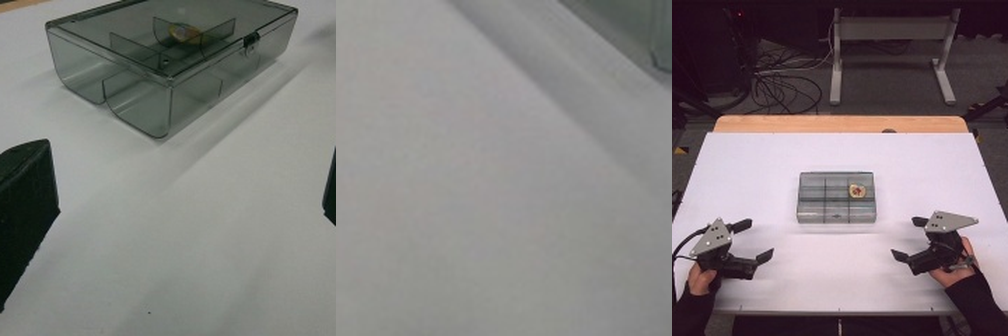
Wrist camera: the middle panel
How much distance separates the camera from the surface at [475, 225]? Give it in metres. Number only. 0.15
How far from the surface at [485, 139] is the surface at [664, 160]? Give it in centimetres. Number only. 5
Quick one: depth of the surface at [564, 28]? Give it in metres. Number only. 0.19
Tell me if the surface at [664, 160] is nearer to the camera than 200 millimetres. yes
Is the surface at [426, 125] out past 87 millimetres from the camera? yes
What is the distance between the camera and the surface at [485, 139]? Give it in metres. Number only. 0.17
